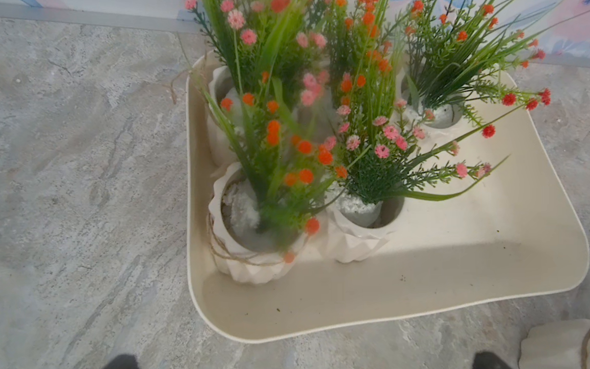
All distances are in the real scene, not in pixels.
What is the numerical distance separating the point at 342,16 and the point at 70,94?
300mm

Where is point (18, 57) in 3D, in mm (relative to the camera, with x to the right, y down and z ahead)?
(-298, -129, 376)

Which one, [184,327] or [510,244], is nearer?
[184,327]

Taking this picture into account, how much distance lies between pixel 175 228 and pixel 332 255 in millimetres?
152

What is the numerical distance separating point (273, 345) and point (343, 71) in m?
0.226

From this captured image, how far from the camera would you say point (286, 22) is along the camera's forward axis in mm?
225

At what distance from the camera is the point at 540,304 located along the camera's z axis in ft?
1.201

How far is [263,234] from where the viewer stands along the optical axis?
0.276m

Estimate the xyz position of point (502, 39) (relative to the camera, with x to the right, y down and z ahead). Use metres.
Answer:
(0.185, -0.121, 0.294)

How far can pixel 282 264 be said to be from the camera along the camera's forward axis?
274 mm

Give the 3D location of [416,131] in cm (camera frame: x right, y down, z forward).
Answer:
(8.4, -3.4, 23.2)

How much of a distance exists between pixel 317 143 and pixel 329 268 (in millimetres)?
154

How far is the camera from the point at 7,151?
0.336 metres

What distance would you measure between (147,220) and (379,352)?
247 mm

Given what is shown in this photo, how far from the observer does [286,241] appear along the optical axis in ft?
0.837

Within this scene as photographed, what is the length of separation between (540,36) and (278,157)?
551 millimetres

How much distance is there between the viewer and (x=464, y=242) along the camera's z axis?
1.239 ft

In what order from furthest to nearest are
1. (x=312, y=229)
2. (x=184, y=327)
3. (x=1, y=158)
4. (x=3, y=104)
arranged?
(x=3, y=104) > (x=1, y=158) > (x=184, y=327) > (x=312, y=229)

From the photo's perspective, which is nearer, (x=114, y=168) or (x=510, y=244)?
(x=114, y=168)

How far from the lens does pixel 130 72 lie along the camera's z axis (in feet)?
1.290

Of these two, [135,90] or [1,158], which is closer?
[1,158]

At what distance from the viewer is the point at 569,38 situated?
540 mm

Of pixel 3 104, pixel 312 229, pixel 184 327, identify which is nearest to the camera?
pixel 312 229
